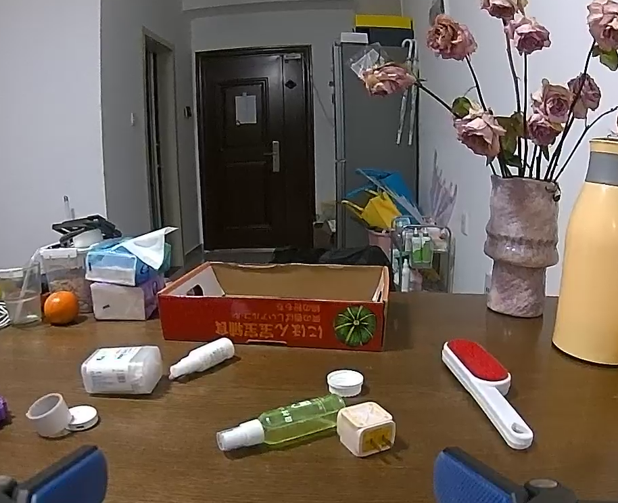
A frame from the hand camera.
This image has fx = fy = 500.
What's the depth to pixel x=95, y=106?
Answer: ~9.5 feet.
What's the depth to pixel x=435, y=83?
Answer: ~8.9 feet.
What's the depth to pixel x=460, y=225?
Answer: ~7.5 feet.
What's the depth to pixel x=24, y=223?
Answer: ~9.9 feet.
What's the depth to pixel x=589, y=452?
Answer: ~1.4 feet.
